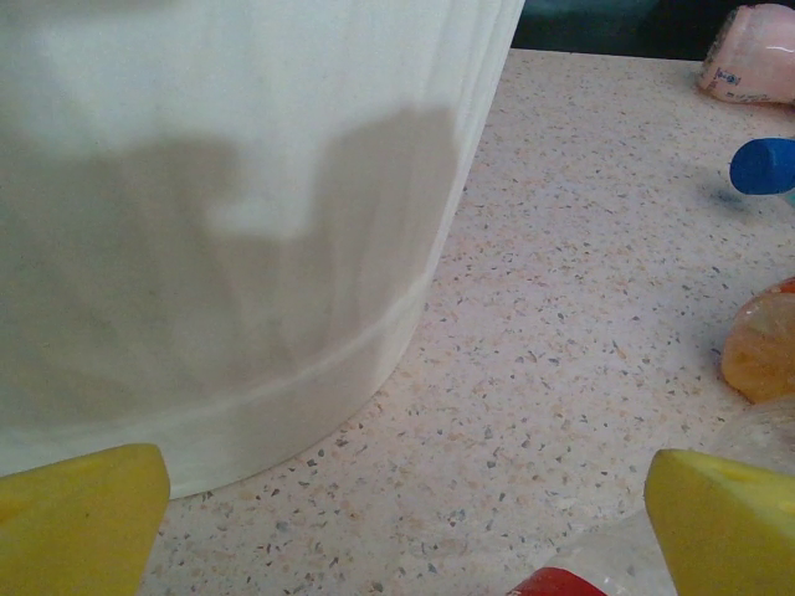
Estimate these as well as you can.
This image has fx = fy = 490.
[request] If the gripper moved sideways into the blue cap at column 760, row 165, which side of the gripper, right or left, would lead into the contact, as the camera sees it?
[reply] right
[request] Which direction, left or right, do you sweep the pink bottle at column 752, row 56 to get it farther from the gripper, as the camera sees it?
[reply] right
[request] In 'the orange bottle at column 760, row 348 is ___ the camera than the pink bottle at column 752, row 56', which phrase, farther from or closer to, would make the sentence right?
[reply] closer to
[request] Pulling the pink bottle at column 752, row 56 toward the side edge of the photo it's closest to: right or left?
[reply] right
